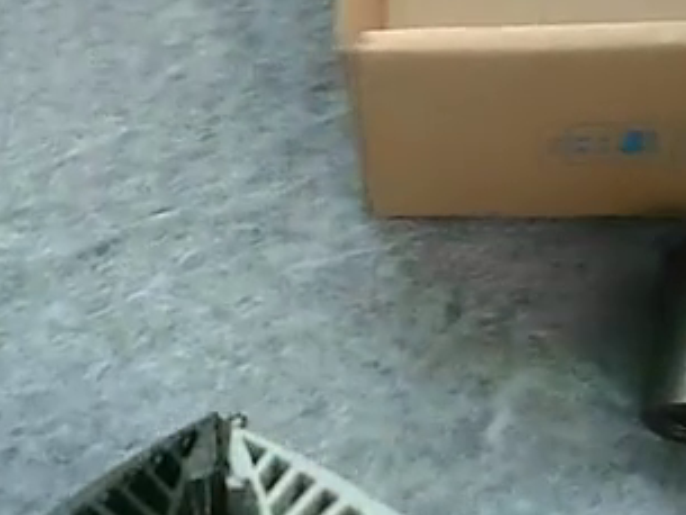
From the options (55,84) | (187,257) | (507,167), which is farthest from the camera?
(55,84)

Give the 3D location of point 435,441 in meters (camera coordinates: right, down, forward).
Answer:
(0.016, 0.032, 0.178)

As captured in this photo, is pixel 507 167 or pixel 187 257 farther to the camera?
pixel 187 257

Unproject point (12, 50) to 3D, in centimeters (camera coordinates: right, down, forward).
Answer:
(-7.7, -4.8, 23.4)

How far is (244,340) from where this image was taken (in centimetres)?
19.2

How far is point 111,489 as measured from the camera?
112mm

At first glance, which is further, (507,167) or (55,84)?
(55,84)

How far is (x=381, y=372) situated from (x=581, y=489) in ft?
0.131

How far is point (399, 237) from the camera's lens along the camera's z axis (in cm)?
19.9

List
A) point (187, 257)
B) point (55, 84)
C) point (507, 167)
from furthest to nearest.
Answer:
point (55, 84), point (187, 257), point (507, 167)

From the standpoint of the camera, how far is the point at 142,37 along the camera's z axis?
0.231 metres

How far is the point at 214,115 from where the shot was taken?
218 millimetres

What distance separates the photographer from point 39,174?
0.708ft

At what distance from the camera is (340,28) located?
0.160 metres

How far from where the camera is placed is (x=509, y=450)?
17.6cm

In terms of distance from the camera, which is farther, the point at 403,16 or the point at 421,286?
the point at 403,16

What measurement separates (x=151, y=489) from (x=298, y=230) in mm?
94

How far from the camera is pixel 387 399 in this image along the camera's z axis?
18.3 centimetres

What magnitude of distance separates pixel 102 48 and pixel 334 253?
7.8 centimetres

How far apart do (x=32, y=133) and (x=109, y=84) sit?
0.80 inches

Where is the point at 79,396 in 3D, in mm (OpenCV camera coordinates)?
(-50, 27, 190)

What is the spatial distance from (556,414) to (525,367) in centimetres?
1.0

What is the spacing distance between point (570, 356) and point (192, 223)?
0.257 ft
